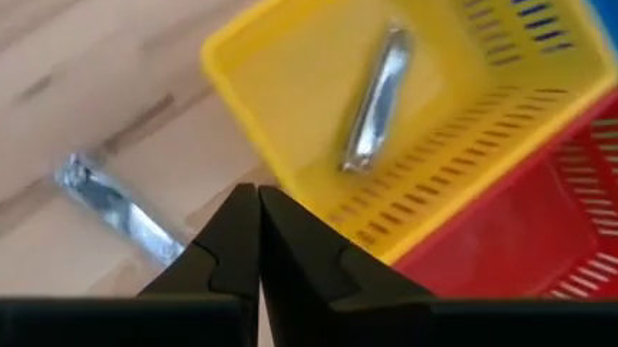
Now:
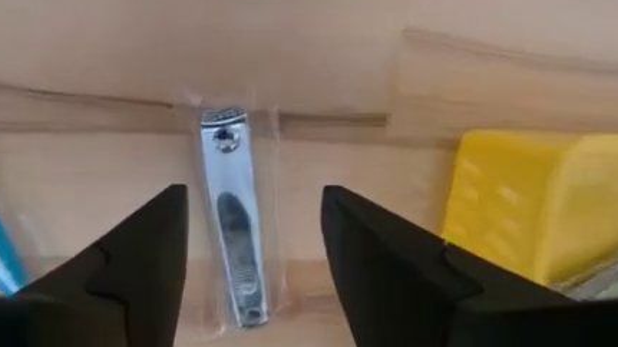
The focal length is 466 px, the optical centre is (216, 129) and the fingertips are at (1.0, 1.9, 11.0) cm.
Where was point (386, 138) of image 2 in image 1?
[179, 108]
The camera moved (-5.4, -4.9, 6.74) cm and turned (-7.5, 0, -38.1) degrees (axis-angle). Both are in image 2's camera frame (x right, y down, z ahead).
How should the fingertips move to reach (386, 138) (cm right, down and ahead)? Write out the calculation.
In image 1: (179, 108)
Lens distortion: small
With the camera's turn undone = (179, 108) rotated by (7.5, 0, 38.1) degrees = (219, 32)
Parallax in x = 219 - 386 = -167 px
Pixels from centre = 219 - 216 = 3 px
Depth = (focal length · move right - pixels from centre · move ahead) / parallax = (466 · (-5.4) - 3 · 6.74) / (-167) = (-2516.4 - 20.22) / (-167) = -2536.62 / (-167) = 15.2 cm
Right of the camera = (x - centre x) · depth / focal length = (386 - 216) · 15.2 / 466 = 5.5 cm
Down from the camera = (y - centre y) · depth / focal length = (138 - 129) · 15.2 / 466 = 0.3 cm
From the fingertips = (right, down, depth) - fingertips = (5.5, 0.3, 15.2) - (1.0, 1.9, 11.0) = (4.5, -1.6, 4.2) cm
Would closing now pinch that exact spot? no
